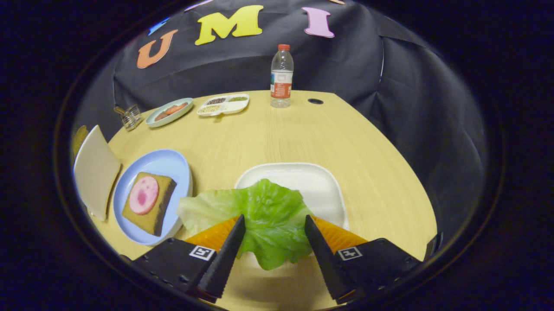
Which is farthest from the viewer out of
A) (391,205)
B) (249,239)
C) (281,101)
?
(281,101)

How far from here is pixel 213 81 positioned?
55.3cm

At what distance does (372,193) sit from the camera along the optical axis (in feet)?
0.618

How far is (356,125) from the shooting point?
1.170 ft

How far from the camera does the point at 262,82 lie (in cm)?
62.2

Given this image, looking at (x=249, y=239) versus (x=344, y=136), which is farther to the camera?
(x=344, y=136)

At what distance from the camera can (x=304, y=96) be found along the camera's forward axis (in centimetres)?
51.6

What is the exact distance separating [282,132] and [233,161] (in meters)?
0.134

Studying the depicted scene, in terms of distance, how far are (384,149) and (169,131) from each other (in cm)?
60.9

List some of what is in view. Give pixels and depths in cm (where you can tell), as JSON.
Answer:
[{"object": "white square tray", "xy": [320, 185], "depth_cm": 19.8}, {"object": "bread", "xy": [151, 207]}, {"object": "blue plate", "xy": [173, 168], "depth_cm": 19.6}, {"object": "wood worktop", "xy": [277, 134], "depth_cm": 30.0}, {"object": "leafy greens", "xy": [259, 216], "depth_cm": 13.6}]

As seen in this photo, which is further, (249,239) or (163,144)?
(163,144)

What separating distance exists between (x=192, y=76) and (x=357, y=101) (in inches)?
39.12

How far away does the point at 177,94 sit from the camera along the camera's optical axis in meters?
0.535

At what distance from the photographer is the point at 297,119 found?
1.172 feet

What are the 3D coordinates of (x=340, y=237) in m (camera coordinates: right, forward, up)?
(0.048, 0.086, -0.073)

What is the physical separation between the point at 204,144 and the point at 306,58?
70.0 centimetres

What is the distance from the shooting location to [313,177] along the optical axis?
20.9 centimetres

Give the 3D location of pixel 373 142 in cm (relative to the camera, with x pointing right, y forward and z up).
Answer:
(23.4, 29.4, 4.7)
